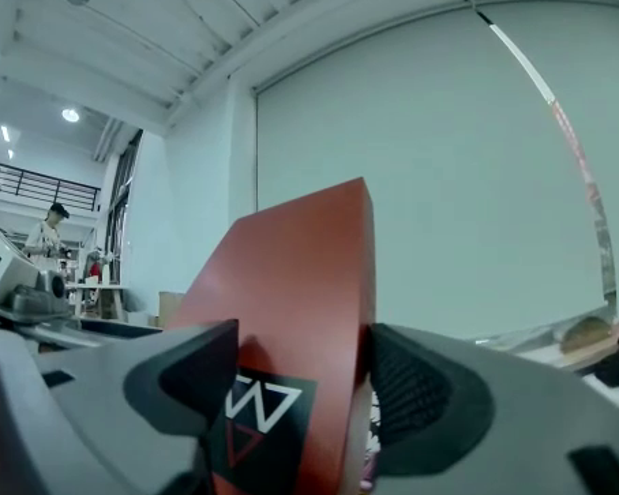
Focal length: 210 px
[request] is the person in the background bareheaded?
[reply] No, they're wearing a dark cap.
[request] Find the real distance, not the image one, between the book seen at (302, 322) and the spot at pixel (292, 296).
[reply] 1.6 centimetres
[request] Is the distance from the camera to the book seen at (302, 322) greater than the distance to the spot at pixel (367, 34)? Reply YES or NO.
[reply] NO
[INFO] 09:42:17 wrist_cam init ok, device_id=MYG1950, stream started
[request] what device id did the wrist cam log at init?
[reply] MYG1950
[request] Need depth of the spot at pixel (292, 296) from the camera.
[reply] 11.2 centimetres
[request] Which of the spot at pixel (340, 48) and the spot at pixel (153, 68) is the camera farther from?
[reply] The spot at pixel (153, 68)
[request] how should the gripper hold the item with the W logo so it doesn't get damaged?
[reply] firm, even grip, don't crush it
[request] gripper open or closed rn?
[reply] closed on a reddish object
